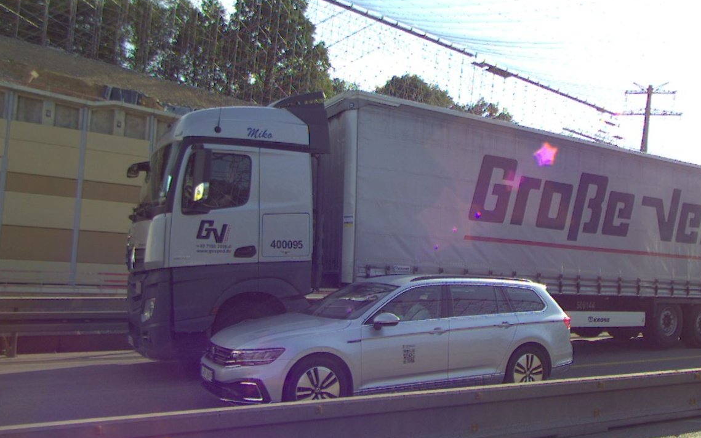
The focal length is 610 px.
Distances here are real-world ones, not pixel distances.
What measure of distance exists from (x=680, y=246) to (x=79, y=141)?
1819 inches

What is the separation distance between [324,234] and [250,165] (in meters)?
1.87

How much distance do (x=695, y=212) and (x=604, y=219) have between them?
3082 millimetres

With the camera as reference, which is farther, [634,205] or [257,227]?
[634,205]

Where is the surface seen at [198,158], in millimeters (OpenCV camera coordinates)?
(-1934, -730, 8021)

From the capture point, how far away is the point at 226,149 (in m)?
8.44

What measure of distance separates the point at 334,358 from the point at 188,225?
3.14 meters

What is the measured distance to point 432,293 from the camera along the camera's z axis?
23.6 ft

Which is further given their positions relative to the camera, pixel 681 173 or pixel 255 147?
pixel 681 173

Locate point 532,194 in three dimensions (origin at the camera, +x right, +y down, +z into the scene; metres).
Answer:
(3.29, -0.42, 10.84)

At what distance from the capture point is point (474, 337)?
6.83 m

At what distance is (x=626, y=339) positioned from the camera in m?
13.3

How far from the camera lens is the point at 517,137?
10.8 m

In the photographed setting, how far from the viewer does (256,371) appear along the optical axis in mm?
6071

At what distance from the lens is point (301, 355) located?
590 cm

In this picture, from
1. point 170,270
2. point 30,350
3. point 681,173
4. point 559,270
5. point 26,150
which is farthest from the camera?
point 26,150

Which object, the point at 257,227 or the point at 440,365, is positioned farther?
the point at 257,227

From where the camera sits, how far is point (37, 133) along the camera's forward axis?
1876 inches

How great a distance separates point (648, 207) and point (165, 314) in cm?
981

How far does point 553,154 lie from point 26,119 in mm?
46018

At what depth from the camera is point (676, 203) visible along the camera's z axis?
12905 millimetres

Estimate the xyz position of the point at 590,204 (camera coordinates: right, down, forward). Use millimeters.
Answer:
(4680, -274, 11591)

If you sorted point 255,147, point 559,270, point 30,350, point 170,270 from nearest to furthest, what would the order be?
point 170,270 < point 255,147 < point 30,350 < point 559,270
